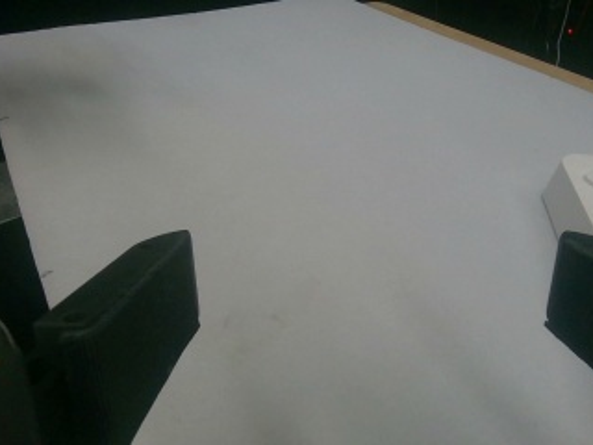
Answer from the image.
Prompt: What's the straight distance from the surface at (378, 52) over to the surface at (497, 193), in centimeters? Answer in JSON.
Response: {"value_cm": 27.7}

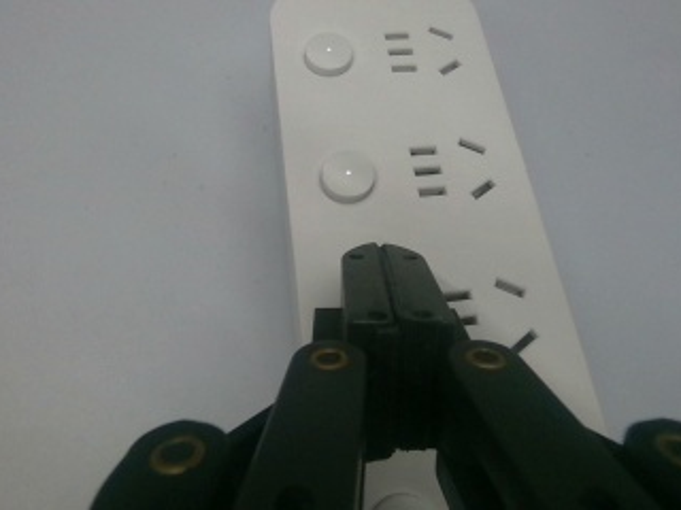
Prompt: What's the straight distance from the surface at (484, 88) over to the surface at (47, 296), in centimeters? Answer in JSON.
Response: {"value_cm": 14.5}

